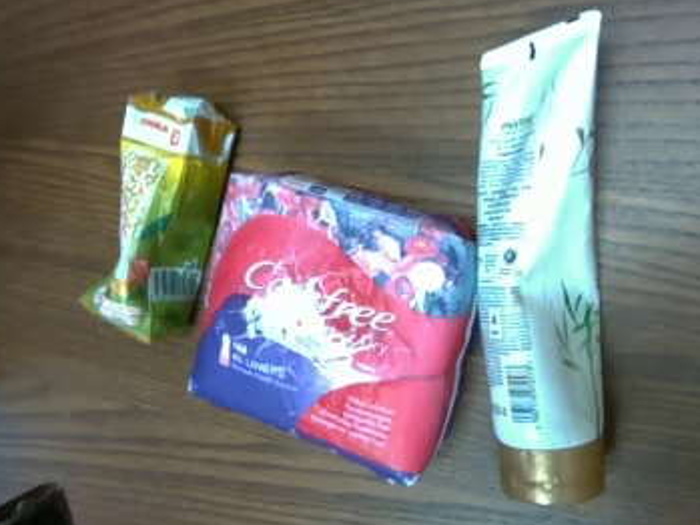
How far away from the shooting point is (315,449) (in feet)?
1.224

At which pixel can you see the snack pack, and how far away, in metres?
(159, 213), 0.355 metres

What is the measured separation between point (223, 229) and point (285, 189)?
0.135 ft

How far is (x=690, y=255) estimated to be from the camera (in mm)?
292

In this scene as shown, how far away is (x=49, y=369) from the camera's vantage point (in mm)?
455

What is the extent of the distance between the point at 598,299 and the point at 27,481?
1.341 feet

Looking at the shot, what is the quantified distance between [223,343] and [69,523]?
23.2 cm

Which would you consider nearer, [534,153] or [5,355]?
[534,153]

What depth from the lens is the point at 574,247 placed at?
283 millimetres

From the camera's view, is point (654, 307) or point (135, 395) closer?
point (654, 307)

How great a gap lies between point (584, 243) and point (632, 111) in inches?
2.79

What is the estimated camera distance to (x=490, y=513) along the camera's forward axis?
0.333m

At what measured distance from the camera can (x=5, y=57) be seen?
18.22 inches

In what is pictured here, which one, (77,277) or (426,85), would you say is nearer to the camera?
(426,85)

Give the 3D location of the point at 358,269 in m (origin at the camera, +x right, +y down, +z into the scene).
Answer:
(0.004, 0.003, 0.295)

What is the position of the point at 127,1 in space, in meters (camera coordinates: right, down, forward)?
(-0.139, -0.164, 0.419)

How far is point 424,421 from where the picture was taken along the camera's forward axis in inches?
11.50

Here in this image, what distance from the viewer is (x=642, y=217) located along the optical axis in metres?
0.301
